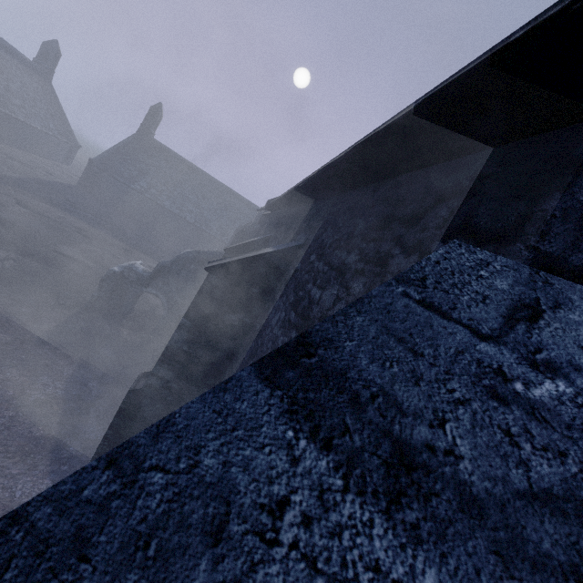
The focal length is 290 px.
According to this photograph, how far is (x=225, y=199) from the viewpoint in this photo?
38500 mm

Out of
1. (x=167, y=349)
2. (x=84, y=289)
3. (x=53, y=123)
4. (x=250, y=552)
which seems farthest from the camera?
(x=53, y=123)

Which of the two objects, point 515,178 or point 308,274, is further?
point 308,274

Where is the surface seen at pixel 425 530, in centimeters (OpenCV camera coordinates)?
(19, 34, 41)

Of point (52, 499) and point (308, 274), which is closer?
point (52, 499)

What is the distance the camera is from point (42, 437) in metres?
5.82

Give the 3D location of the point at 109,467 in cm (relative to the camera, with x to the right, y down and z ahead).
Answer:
(-30, 29, 48)

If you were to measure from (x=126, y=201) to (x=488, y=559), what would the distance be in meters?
38.2

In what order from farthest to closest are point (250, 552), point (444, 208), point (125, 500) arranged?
point (444, 208), point (125, 500), point (250, 552)

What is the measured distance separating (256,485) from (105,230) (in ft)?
85.3

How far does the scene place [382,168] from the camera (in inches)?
112

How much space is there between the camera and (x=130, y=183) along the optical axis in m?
32.0

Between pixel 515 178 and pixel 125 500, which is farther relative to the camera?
pixel 515 178

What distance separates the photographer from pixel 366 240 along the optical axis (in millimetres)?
2736

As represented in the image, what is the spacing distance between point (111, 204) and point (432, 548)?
38659 mm

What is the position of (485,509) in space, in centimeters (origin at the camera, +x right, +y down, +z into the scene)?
(28, 32, 43)

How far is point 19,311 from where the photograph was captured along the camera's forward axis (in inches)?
344

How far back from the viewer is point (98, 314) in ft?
36.1

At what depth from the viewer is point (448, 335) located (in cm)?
70

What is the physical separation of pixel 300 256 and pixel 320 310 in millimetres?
1926

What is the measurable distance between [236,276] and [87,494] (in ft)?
14.4

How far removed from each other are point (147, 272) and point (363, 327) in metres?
13.0

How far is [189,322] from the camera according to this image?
4867 millimetres
